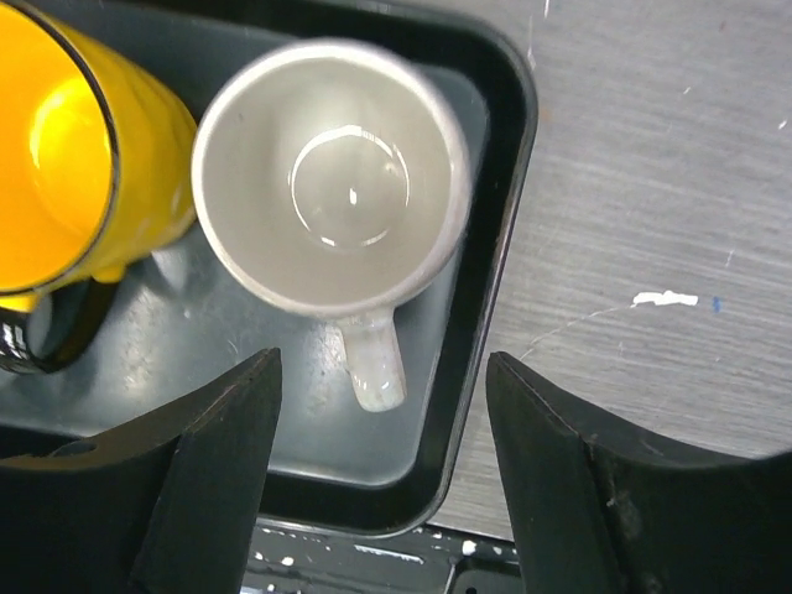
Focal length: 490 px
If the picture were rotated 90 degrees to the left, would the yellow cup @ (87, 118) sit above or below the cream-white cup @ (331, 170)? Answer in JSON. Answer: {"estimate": "below"}
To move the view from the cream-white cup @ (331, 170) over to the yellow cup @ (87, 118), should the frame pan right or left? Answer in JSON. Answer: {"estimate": "left"}
